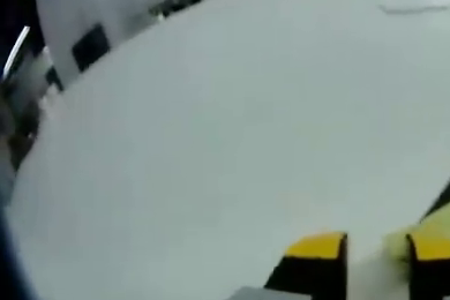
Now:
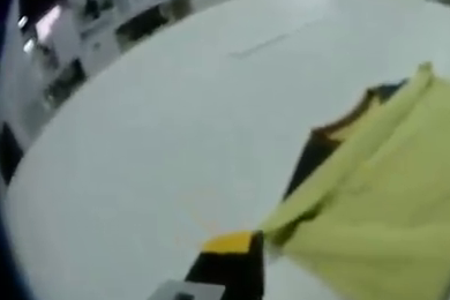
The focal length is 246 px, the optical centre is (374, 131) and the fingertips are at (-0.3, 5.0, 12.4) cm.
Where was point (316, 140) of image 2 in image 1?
out of view
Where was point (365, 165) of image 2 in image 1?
out of view
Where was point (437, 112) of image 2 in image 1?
out of view
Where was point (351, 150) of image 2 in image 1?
out of view
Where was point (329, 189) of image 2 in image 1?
out of view
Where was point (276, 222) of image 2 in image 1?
[434, 233]
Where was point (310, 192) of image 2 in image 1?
out of view
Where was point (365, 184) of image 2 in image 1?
out of view
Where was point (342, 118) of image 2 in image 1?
out of view
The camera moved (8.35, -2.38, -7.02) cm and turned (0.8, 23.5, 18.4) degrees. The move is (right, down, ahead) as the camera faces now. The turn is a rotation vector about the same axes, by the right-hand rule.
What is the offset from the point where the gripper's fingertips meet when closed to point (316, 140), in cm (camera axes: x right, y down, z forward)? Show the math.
In image 1: out of view, so can't triangulate
Depth by eye ≈ 29.6 cm
Right of the camera = (x - centre x) · depth / focal length = (316 - 374) · 29.6 / 246 = -7.0 cm
Down from the camera = (y - centre y) · depth / focal length = (140 - 131) · 29.6 / 246 = 1.1 cm
Offset = (right, down, depth) - fingertips = (-7.0, 1.1, 29.6) - (-0.3, 5.0, 12.4) = (-6.7, -3.9, 17.2) cm
Would the fingertips close on that exact spot? no
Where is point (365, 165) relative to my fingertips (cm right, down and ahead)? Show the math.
In image 1: out of view, so can't triangulate
Depth by eye ≈ 27.4 cm
Right of the camera = (x - centre x) · depth / focal length = (365 - 374) · 27.4 / 246 = -1.0 cm
Down from the camera = (y - centre y) · depth / focal length = (165 - 131) · 27.4 / 246 = 3.8 cm
Offset = (right, down, depth) - fingertips = (-1.0, 3.8, 27.4) - (-0.3, 5.0, 12.4) = (-0.7, -1.2, 15.0) cm
Would the fingertips close on that exact spot? no
